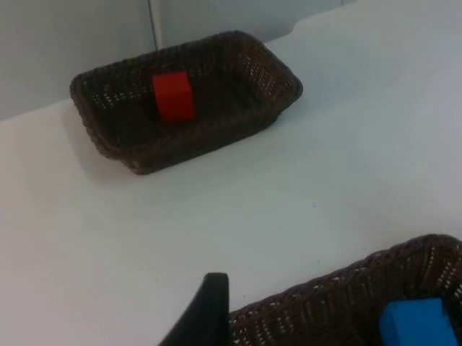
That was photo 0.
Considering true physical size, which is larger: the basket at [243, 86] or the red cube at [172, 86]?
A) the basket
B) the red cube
A) the basket
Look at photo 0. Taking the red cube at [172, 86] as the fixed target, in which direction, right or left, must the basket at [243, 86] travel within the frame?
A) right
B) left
B) left
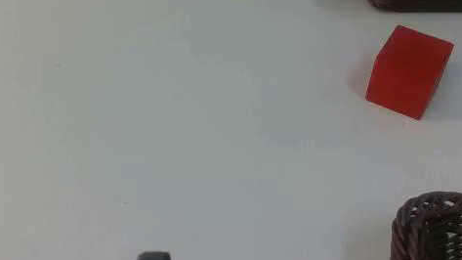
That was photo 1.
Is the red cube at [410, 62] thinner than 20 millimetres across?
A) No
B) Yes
A) No
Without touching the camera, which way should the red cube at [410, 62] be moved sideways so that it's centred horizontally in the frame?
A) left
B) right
A) left
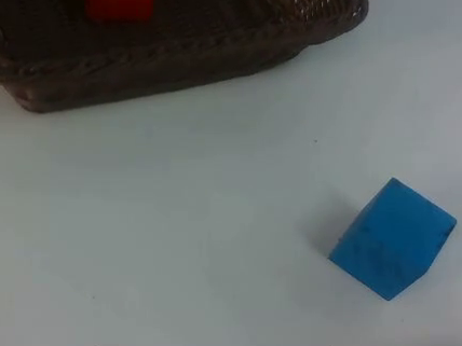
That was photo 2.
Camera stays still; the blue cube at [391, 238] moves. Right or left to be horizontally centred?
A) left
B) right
A) left
